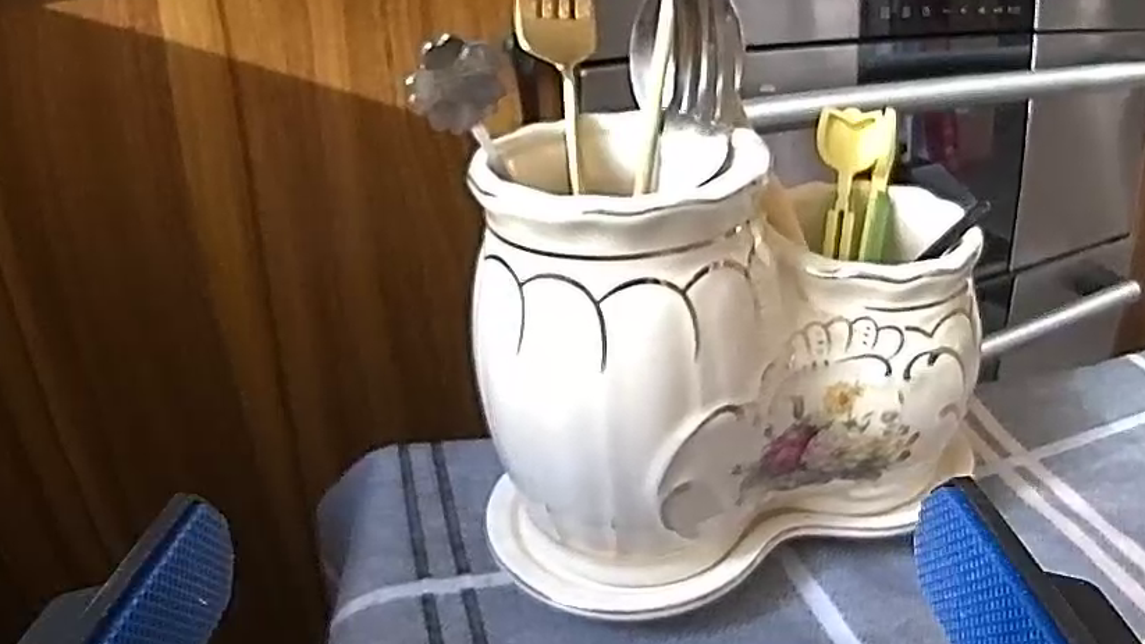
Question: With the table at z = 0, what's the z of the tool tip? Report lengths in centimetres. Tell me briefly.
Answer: The fingertips are 13.6 cm off the table.

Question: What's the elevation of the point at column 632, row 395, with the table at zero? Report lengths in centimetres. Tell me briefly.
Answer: The point at column 632, row 395 is 10.0 cm above the table.

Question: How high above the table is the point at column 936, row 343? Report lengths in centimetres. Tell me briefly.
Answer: Measured up from the table, the point at column 936, row 343 is at 9.1 cm.

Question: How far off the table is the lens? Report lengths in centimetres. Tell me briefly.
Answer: The camera is 22.0 cm above the table.

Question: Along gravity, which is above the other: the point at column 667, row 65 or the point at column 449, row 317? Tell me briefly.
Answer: The one that's higher is the point at column 667, row 65.

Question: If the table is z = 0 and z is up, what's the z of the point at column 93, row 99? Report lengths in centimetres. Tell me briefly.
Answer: Measured up from the table, the point at column 93, row 99 is at 15.6 cm.

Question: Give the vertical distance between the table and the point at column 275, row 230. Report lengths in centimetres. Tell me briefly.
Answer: Relative to the table, the height of the point at column 275, row 230 is 6.9 cm.

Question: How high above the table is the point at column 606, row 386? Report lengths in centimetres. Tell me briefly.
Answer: Relative to the table, the height of the point at column 606, row 386 is 10.2 cm.

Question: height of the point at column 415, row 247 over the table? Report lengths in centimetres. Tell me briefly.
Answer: Measured up from the table, the point at column 415, row 247 is at 4.4 cm.

